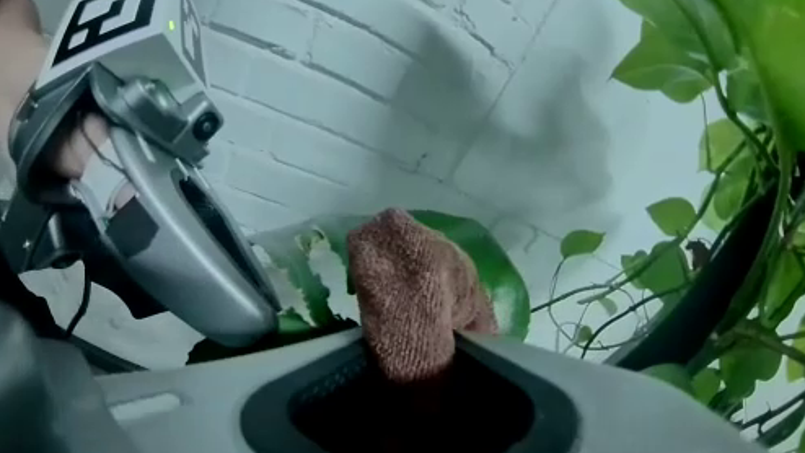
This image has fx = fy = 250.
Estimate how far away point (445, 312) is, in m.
0.086
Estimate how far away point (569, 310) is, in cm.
67.4
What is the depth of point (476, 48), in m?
0.276
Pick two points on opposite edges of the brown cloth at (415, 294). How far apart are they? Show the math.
True size ≈ 6.4 cm
Opposite edges: (376, 216), (449, 360)
Size in the image = √((449 - 376)² + (360 - 216)²) = 161 px
